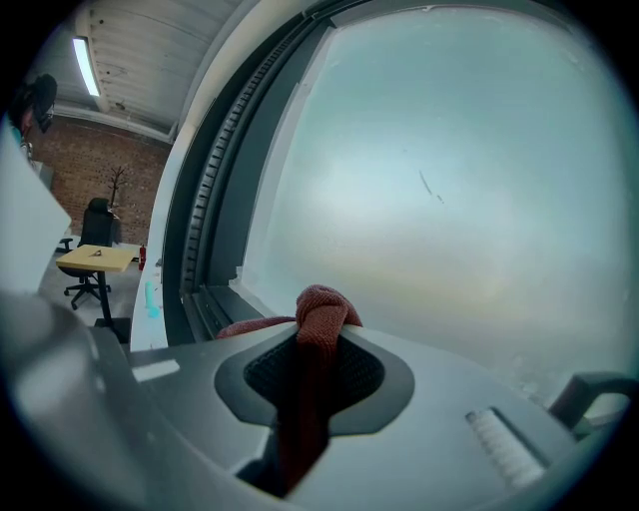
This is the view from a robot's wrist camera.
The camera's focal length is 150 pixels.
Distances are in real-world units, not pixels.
<question>Give an estimate of the distance between point (241, 306) and point (225, 276).</question>
<answer>Around 6.8 cm.</answer>
<question>Find the depth of point (241, 306).</question>
<answer>Around 16.9 cm.</answer>
<question>point (434, 287) or point (225, 276) nearer to camera</question>
<answer>Point (434, 287).</answer>
<question>Point (397, 281) and point (189, 224): which of them is farther from the lens?</question>
<answer>Point (189, 224).</answer>
<question>whats closer to the camera point (353, 191) or point (182, 301)</question>
<answer>Point (353, 191).</answer>
